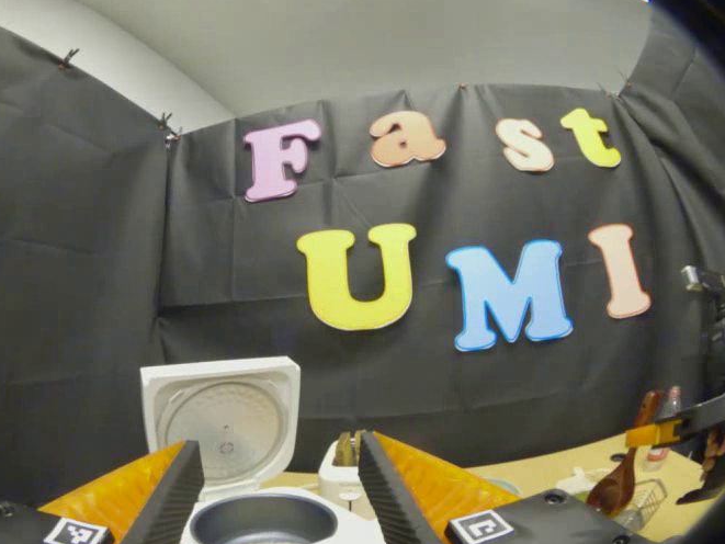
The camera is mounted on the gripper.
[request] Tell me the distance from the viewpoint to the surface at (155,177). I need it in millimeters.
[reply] Maybe 1139 mm.
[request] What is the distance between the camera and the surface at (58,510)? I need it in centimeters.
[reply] That's 4.8 cm.
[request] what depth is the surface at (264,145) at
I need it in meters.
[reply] The camera is 1.196 m from the surface at (264,145).
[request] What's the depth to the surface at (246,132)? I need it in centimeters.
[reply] It's 123.1 cm away.
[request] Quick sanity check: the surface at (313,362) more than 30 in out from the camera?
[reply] Yes.
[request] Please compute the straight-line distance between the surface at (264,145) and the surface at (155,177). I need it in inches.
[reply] Roughly 17.9 in.
